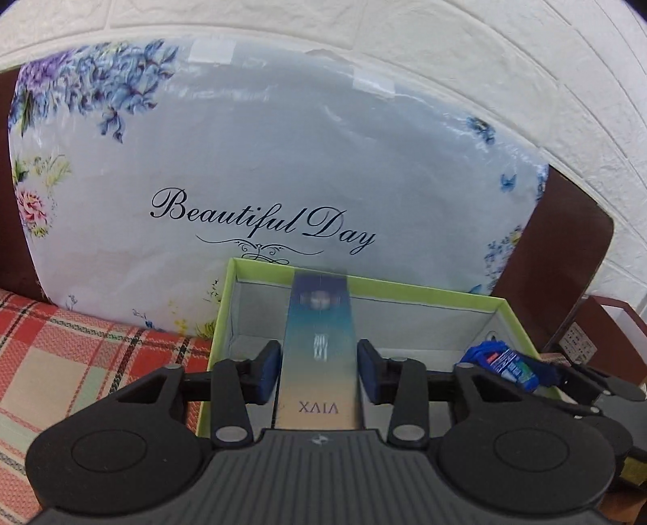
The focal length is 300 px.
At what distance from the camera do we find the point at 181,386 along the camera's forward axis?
8.4 centimetres

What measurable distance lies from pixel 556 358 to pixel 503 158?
361 mm

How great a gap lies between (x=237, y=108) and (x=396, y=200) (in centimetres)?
13.0

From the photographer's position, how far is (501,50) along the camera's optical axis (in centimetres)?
16.3

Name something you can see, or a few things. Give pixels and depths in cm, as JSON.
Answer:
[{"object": "long teal-to-beige box marked VIVX", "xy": [320, 323], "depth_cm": 14.8}, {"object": "lime-green tray", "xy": [404, 289], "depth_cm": 25.3}, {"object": "red plaid cloth", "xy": [81, 355], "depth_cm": 20.3}]

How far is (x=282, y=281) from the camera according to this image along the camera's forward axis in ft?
0.78

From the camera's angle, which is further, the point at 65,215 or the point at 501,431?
the point at 65,215

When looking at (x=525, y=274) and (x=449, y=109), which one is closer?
(x=449, y=109)

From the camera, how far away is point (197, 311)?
25.8cm

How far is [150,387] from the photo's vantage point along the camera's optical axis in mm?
79

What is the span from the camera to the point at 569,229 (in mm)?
247

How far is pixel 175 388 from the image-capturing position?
78mm

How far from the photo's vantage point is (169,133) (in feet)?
0.54

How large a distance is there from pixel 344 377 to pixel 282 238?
13.0 cm

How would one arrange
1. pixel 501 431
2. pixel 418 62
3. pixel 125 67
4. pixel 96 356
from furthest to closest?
pixel 96 356
pixel 418 62
pixel 125 67
pixel 501 431

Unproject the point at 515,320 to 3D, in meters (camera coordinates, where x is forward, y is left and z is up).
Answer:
(0.256, -0.200, -0.048)

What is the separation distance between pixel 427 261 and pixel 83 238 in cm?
30.1

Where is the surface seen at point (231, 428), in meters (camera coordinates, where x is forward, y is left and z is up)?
(0.062, 0.021, -0.037)
